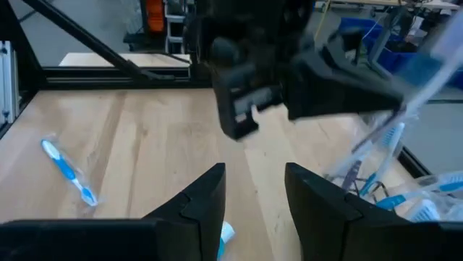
Input: Suppose a check flags an error unless the toothbrush located at 87,196 sits left of the gripper from the camera's view. Would the check pass? Return JSON.
Output: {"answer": "yes"}
Input: If I drag the toothbrush located at 87,196 straight toward the white cap located at 227,235, which way does it move in the image, right or left? Return JSON.
Output: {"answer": "right"}
